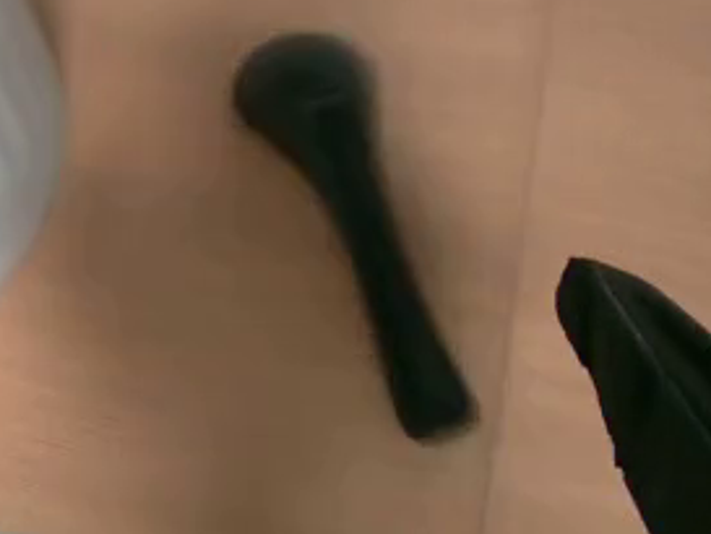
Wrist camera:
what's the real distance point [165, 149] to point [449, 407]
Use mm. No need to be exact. 132
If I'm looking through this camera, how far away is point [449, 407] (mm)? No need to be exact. 258
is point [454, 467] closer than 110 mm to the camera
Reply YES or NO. NO
